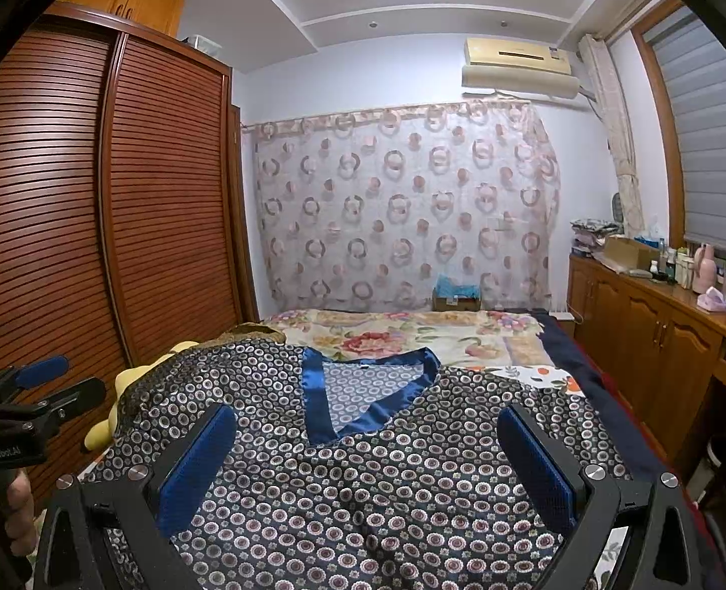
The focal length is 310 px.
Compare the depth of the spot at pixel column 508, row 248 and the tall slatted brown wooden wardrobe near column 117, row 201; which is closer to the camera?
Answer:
the tall slatted brown wooden wardrobe near column 117, row 201
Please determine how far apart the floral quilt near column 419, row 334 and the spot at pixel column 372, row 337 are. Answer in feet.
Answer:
0.7 feet
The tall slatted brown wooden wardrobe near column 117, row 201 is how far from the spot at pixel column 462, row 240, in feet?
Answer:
6.6 feet
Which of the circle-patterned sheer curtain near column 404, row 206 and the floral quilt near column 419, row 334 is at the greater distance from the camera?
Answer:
the circle-patterned sheer curtain
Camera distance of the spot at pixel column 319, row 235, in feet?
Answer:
7.7 feet
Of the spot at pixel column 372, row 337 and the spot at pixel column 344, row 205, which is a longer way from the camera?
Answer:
the spot at pixel column 344, row 205
